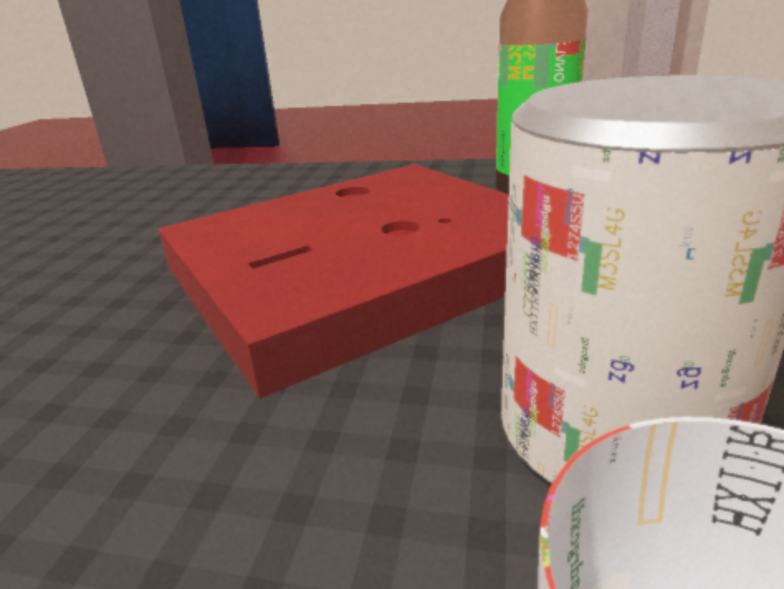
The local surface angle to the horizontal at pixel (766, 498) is 86°.
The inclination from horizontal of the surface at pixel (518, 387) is 90°.
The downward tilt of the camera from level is 29°.
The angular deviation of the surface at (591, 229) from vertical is 0°.
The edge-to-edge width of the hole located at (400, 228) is 0.021 metres.
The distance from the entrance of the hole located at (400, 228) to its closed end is 0.006 metres.
